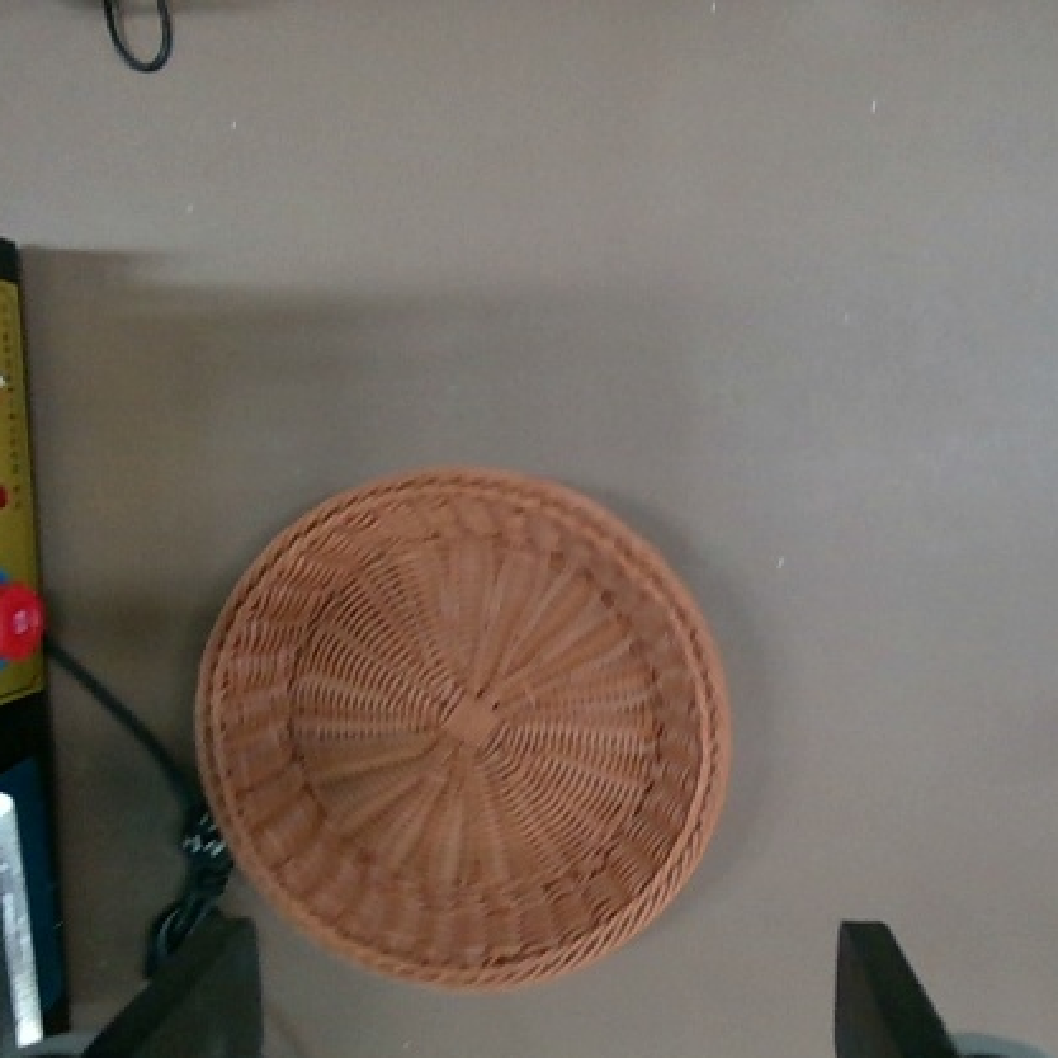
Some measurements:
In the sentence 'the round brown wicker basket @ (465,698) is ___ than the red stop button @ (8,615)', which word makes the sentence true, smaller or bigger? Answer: bigger
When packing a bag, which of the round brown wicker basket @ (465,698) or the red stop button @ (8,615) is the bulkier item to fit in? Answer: the round brown wicker basket
